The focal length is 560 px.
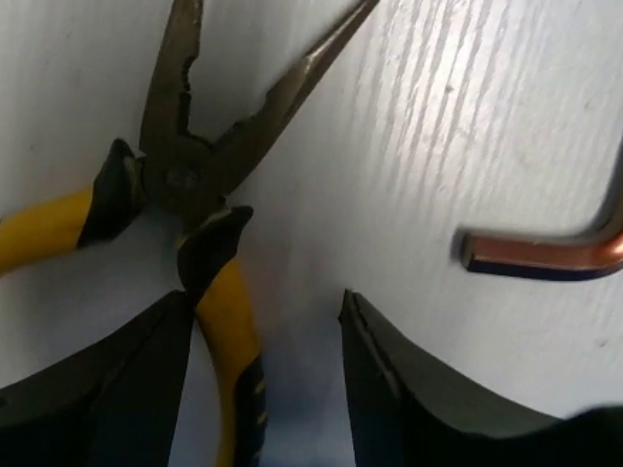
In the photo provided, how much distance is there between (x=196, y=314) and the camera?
0.14 metres

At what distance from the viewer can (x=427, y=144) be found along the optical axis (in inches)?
5.36

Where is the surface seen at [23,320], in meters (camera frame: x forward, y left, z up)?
(0.147, 0.079, -0.024)

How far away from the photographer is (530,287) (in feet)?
0.48

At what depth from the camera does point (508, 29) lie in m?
0.13

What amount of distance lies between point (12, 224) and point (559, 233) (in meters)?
0.14

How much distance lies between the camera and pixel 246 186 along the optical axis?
13.8cm

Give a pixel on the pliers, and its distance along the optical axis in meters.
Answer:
(166, 172), 0.129 meters

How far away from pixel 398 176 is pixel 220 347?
61 millimetres

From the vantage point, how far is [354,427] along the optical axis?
0.12m

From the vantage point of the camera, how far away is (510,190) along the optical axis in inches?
5.49

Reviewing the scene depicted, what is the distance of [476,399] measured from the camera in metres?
0.08

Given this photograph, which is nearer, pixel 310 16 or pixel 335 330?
pixel 310 16

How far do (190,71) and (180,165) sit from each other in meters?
0.02

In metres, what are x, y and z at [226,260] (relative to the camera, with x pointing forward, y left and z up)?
(0.133, 0.021, -0.007)

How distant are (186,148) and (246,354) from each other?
0.172 feet

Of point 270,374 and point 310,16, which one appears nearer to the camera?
point 310,16

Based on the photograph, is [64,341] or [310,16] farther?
[64,341]
